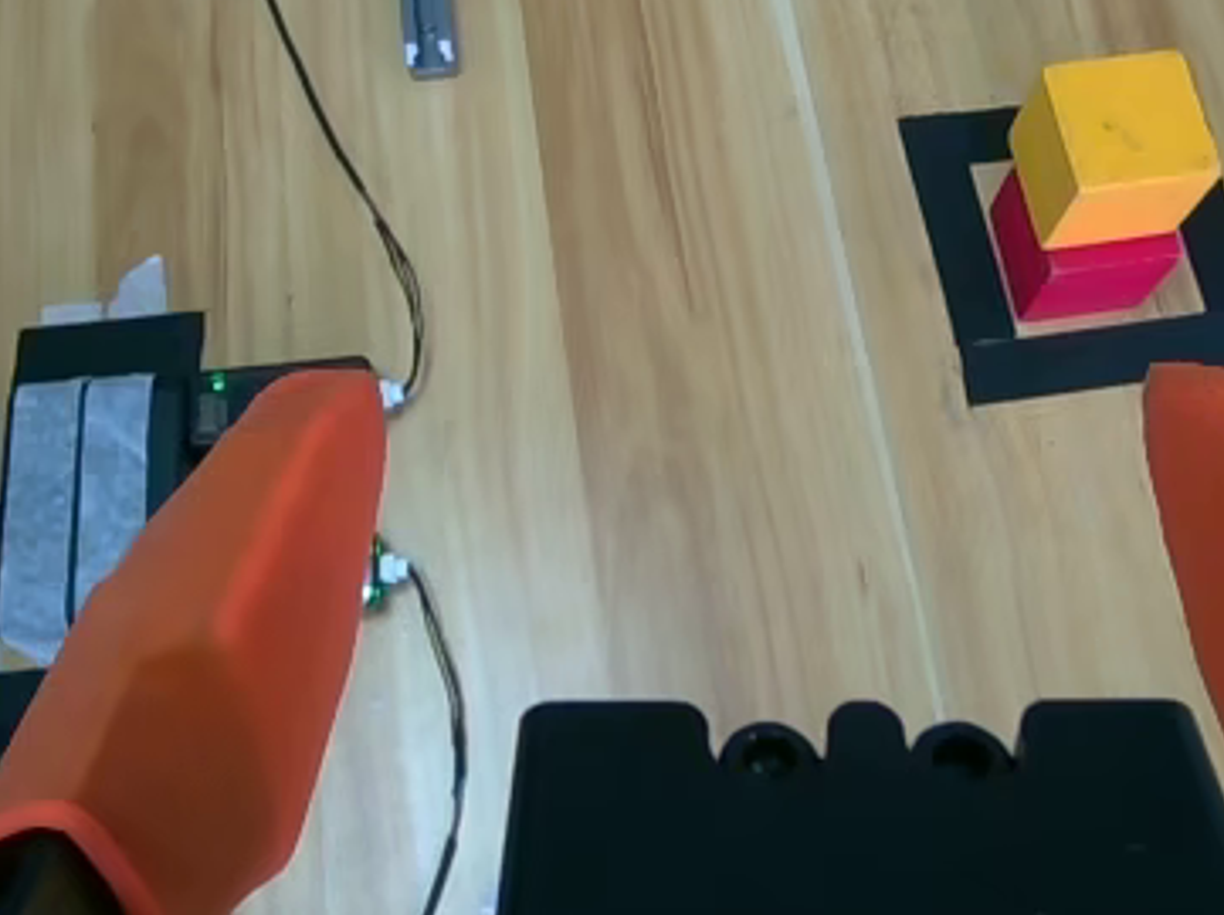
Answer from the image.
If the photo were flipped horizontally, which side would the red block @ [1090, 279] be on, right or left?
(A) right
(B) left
(B) left
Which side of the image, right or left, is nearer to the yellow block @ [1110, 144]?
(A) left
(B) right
(B) right
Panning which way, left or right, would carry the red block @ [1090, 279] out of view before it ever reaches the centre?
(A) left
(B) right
(A) left
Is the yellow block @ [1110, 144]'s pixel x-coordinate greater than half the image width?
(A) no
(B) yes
(B) yes
